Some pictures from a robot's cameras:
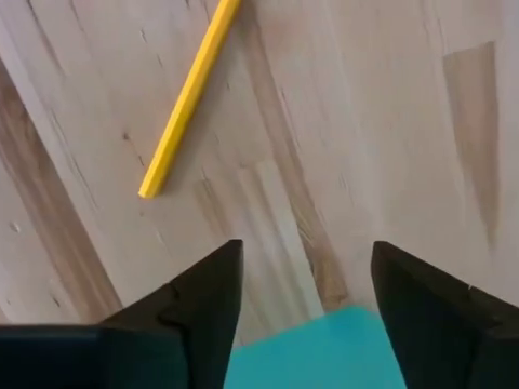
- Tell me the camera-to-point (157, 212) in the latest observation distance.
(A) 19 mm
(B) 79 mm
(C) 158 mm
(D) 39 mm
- (C)
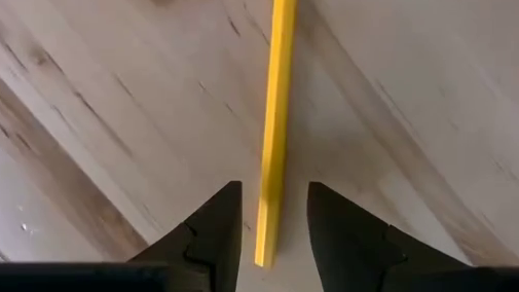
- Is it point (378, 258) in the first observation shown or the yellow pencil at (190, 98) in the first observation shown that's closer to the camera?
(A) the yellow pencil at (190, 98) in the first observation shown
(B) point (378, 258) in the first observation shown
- (B)
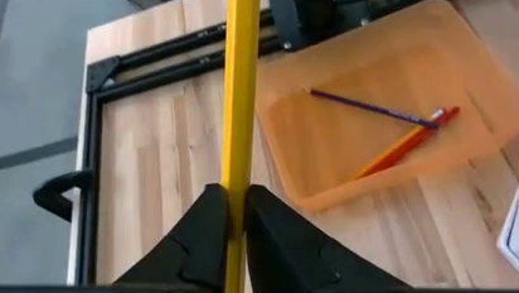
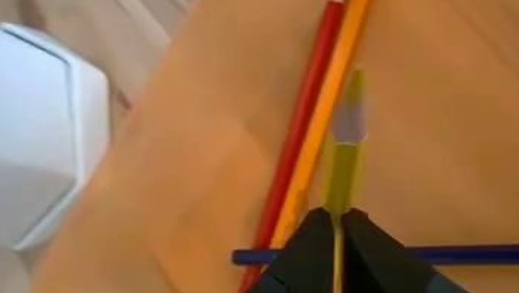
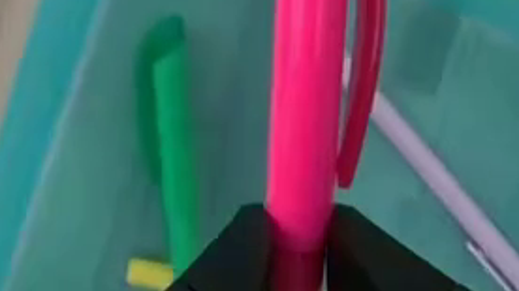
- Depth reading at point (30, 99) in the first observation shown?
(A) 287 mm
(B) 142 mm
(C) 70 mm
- (B)
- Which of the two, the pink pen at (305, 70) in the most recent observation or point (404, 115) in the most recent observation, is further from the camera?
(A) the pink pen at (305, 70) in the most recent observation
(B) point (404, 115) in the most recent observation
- (B)
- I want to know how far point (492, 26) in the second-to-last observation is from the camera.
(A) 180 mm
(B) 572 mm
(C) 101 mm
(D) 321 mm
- (A)
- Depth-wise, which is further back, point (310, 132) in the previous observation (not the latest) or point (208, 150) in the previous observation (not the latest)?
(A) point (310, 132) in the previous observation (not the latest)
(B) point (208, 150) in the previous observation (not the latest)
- (B)
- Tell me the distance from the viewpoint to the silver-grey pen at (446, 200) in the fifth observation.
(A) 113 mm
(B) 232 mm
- (B)
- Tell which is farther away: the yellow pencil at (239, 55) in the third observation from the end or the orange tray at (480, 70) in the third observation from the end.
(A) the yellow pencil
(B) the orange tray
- (B)
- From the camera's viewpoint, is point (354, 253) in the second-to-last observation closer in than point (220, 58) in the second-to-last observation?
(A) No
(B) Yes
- (B)
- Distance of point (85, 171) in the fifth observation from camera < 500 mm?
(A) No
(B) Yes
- (B)
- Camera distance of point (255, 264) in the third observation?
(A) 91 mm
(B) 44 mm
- (A)
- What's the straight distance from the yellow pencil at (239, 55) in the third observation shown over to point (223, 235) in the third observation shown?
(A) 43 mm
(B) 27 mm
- (A)
